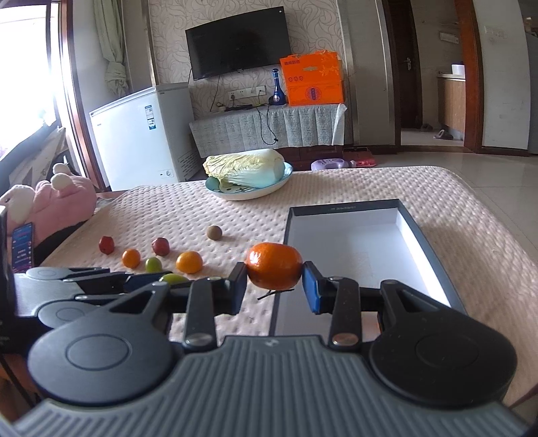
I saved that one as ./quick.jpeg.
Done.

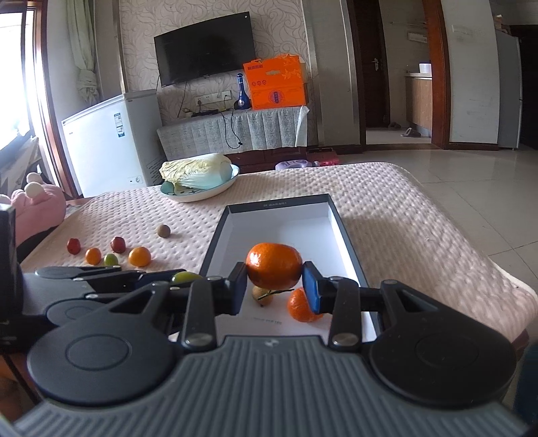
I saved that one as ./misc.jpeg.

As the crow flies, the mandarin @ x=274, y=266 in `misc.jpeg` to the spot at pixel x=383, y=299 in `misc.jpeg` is 65 millimeters.
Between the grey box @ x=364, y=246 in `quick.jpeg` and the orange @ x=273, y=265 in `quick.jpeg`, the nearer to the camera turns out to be the orange.
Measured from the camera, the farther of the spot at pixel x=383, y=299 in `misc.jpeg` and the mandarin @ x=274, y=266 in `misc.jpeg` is the mandarin @ x=274, y=266 in `misc.jpeg`.
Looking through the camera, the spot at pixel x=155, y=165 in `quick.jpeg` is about 1873 millimeters away.
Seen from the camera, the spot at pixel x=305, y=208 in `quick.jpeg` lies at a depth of 374 millimeters.
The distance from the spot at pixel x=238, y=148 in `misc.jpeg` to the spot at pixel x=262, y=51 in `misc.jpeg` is 924 millimeters.
